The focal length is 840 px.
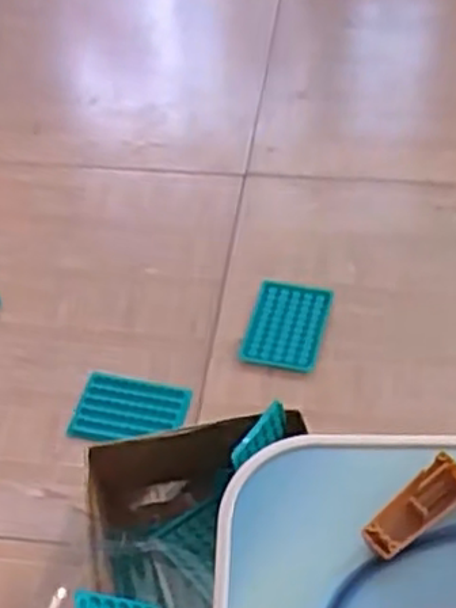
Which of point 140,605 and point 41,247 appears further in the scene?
point 41,247

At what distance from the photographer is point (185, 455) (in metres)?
0.85

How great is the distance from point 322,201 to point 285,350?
0.34 metres

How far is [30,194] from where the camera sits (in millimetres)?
1267

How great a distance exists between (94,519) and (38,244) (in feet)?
1.62

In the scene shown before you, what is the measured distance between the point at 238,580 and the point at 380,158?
1253mm

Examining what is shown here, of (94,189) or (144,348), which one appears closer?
(144,348)

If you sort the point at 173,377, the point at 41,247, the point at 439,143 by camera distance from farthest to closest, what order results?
1. the point at 439,143
2. the point at 41,247
3. the point at 173,377

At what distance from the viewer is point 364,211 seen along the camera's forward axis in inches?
50.36

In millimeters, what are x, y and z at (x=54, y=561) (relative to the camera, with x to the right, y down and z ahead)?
(-187, 277, 886)

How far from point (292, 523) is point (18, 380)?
78.1 centimetres

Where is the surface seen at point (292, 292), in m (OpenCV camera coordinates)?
(0.086, -0.013, 1.124)

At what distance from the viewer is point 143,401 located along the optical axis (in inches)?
40.47

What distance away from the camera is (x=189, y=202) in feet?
4.42

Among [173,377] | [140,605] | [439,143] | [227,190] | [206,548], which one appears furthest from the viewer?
[439,143]

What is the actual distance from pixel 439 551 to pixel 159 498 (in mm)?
595

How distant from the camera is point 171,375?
1.04 metres

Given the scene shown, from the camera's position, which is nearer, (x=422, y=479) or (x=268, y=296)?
(x=422, y=479)

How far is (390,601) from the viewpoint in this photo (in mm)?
305

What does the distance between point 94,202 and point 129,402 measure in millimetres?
356

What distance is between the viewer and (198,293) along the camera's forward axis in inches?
44.64

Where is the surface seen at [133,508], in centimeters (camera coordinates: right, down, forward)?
(-10.1, 21.9, 88.6)

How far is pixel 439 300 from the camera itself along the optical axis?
3.780 ft
